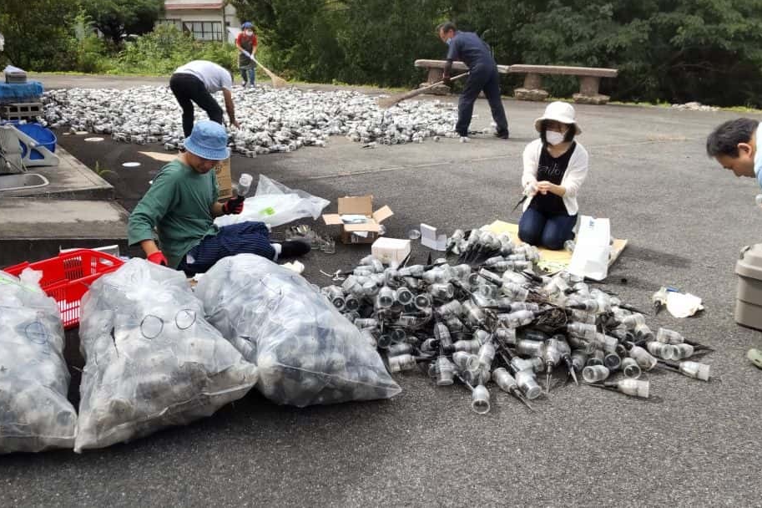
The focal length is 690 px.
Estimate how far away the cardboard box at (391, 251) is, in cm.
521.9
